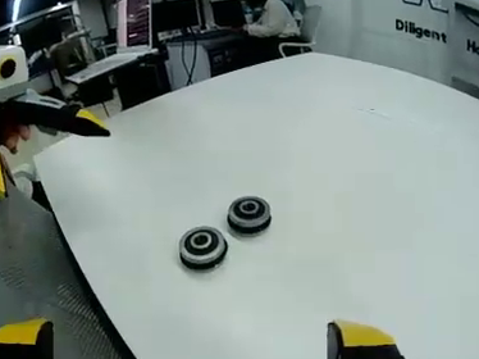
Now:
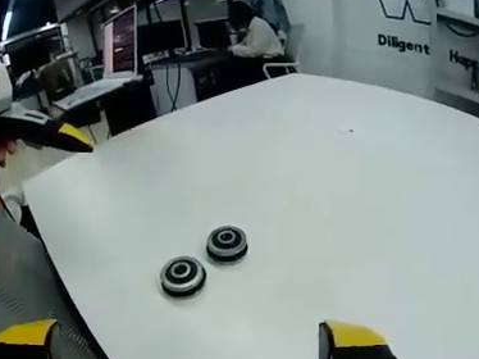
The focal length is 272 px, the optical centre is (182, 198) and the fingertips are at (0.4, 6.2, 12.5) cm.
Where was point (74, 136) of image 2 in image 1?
[91, 120]
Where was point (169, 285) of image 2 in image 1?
[188, 256]
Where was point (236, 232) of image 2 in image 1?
[259, 203]
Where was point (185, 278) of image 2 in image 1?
[205, 250]
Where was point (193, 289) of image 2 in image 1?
[213, 261]
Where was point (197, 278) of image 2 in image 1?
[218, 250]
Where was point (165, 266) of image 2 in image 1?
[184, 235]
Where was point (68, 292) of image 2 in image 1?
[79, 265]
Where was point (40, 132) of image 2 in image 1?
[55, 116]
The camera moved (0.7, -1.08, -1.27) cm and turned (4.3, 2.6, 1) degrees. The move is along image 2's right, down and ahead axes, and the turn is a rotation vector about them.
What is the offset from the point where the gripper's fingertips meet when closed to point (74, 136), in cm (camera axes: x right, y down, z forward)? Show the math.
Same point in image 1: (91, 120)
Lens distortion: too large to triangulate
Depth by eye ≈ 28.7 cm
Right of the camera ≈ -12.2 cm
Down from the camera ≈ -7.1 cm
Offset = (right, down, depth) - fingertips = (-12.2, -7.1, 28.7) - (0.4, 6.2, 12.5) = (-12.6, -13.3, 16.2) cm
Between the fingers? no
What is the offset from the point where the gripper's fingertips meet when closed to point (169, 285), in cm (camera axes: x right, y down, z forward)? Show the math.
Same point in image 1: (188, 256)
Lens distortion: small
Corrected for the turn = (188, 256) rotated by (-4.3, -2.6, -1) degrees = (177, 278)
Disparity in x = 177 - 169 = 8 px, too small to triangulate
Depth by eye ≈ 24.3 cm
Right of the camera ≈ -1.2 cm
Down from the camera ≈ 8.0 cm
Offset = (right, down, depth) - fingertips = (-1.2, 8.0, 24.3) - (0.4, 6.2, 12.5) = (-1.6, 1.8, 11.8) cm
Between the fingers? no
